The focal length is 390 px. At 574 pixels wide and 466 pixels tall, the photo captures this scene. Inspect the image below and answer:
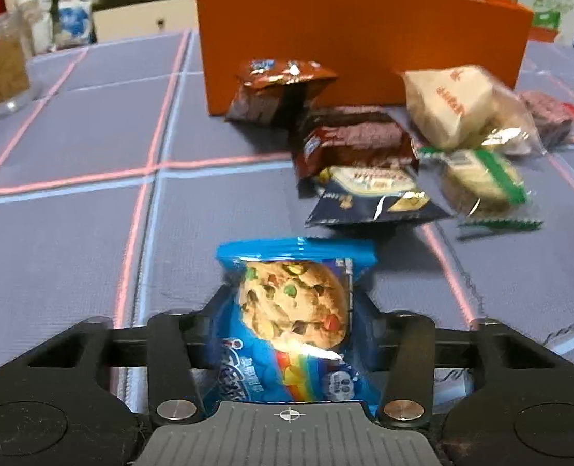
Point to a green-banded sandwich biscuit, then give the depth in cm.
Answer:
[481,184], 20.1 cm

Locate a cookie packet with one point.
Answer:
[295,313]

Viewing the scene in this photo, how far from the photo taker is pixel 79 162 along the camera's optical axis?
25.2 centimetres

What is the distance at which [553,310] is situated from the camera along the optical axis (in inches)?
6.39

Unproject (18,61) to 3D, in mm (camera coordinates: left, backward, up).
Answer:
(288, -306, 176)

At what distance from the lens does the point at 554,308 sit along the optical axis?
0.536ft

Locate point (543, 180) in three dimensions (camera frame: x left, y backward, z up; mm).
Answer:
(-190, -238, 36)

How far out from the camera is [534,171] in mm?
245

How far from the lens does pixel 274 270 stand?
0.449 feet

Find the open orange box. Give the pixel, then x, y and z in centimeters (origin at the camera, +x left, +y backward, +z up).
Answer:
[364,39], at (-5.8, -25.8, 14.4)

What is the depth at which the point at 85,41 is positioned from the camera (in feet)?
4.300

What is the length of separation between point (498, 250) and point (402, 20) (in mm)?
181

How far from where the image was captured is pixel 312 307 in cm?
12.7

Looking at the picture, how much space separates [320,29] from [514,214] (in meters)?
0.183

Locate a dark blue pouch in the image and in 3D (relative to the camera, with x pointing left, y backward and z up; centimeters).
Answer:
(372, 199), at (-4.0, -17.7, 1.5)

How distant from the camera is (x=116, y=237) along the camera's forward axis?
0.201 metres

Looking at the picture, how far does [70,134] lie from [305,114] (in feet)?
0.659

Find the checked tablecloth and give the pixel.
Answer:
(54, 246)

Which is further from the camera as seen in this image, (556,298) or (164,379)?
(556,298)

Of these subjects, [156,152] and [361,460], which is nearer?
[361,460]

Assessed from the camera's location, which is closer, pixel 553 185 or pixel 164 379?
pixel 164 379

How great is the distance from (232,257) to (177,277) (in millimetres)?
49
